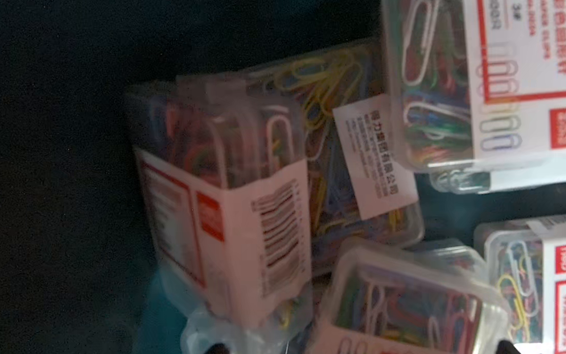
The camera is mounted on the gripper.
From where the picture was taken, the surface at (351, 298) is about 9cm away.
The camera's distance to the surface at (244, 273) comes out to 9cm.
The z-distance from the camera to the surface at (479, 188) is 10cm.
